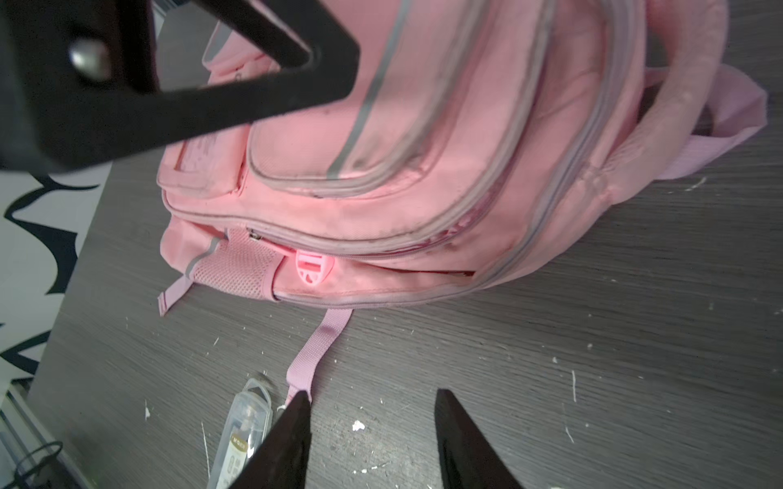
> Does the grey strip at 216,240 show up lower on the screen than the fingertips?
No.
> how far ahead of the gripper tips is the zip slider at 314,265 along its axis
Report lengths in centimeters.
11.4 cm along the approach axis.
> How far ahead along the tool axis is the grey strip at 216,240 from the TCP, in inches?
It's 6.8 in.
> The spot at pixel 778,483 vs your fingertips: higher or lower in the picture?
The spot at pixel 778,483 is lower in the picture.
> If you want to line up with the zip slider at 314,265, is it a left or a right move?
From what I can see, left.
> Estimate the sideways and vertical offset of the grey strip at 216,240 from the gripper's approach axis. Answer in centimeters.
You'd move 14.6 cm to the left and 2.4 cm down.
